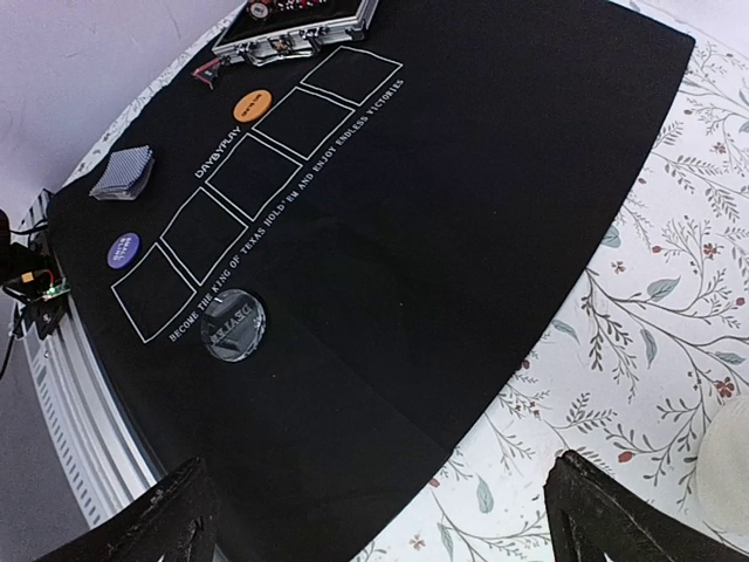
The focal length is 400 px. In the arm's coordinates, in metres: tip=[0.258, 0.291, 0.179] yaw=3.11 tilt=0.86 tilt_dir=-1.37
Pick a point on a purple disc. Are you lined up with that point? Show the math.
Purple disc: at (125, 246)
Spot straight below the gripper: (446, 450)
Offset right in the picture ≈ -0.331 m
Offset up in the picture ≈ 0.198 m
Picture right, in the arm's axes = (cos(yaw), sin(yaw)) = (cos(3.11), sin(3.11)) = (-1.000, 0.032)
Picture up, in the arm's axes = (-sin(yaw), cos(yaw)) = (-0.032, -1.000)
Move = offset right × picture right + offset up × picture up = -0.331 × (-1.000, 0.032) + 0.198 × (-0.032, -1.000) = (0.325, -0.209) m
New position = tip + move = (0.258, 0.291) + (0.325, -0.209) = (0.583, 0.082) m
Distance to move = √(0.325² + (-0.209)²) = 0.386 m
Lined up (within 0.02 m)? 0.386 ≥ 0.02, so no
